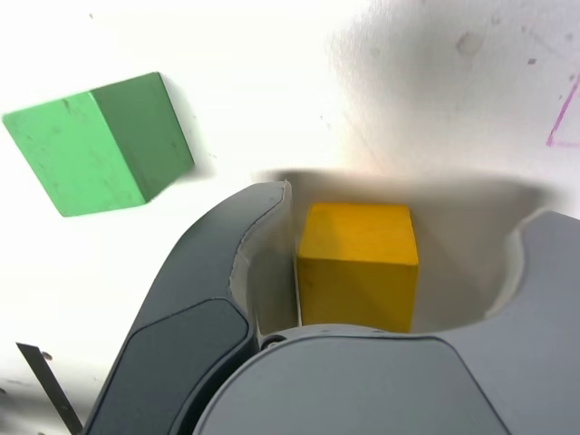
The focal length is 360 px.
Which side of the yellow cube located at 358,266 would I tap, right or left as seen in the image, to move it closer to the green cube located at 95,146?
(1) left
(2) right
2
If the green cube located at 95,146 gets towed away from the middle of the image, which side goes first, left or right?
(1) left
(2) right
1
